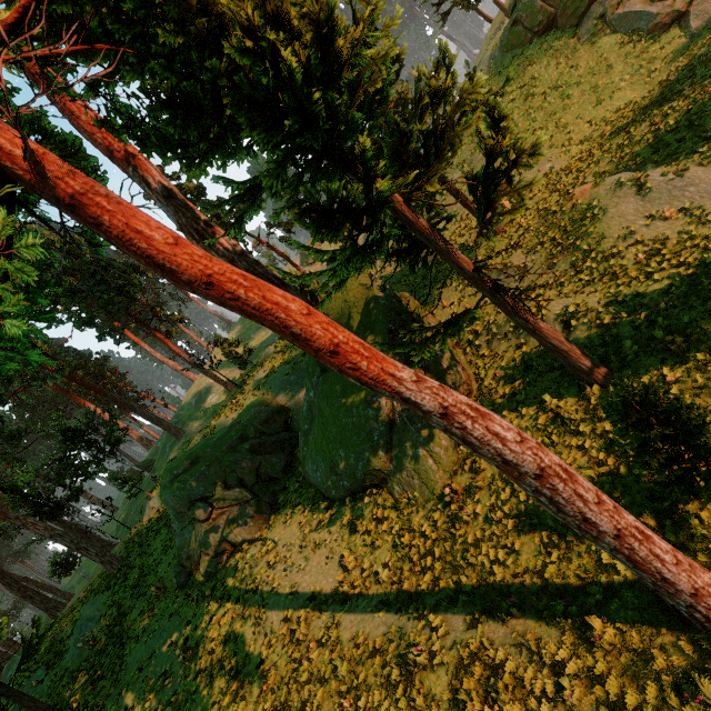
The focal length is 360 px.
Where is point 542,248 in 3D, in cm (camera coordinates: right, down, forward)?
(902, -516, 1712)

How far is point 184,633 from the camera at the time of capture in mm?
14867

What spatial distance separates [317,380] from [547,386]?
10065mm

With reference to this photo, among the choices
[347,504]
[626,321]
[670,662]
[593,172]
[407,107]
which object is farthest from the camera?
[407,107]

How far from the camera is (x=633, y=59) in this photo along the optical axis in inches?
883

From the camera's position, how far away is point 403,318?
1552 centimetres

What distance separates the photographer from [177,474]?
17812 millimetres

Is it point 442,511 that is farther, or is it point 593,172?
point 593,172

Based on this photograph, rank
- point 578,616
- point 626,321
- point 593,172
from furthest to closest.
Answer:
point 593,172 > point 626,321 > point 578,616

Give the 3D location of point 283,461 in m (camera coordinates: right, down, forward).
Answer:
(-3.88, 5.74, 19.25)

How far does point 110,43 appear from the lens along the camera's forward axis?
834cm

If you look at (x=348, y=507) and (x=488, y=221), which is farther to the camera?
(x=348, y=507)

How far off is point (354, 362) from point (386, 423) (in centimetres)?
968

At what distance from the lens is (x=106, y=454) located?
35.5 meters

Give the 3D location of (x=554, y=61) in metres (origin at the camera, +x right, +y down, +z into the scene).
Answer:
(14.08, -20.74, 25.09)

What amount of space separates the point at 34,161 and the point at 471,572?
12.2 metres

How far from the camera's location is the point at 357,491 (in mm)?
14859

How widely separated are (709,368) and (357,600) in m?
12.1

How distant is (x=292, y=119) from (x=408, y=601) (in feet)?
41.7

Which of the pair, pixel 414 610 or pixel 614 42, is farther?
pixel 614 42

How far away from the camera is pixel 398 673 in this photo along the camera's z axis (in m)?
8.58

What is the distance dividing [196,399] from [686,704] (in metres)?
47.0

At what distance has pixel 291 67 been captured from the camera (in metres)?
6.26
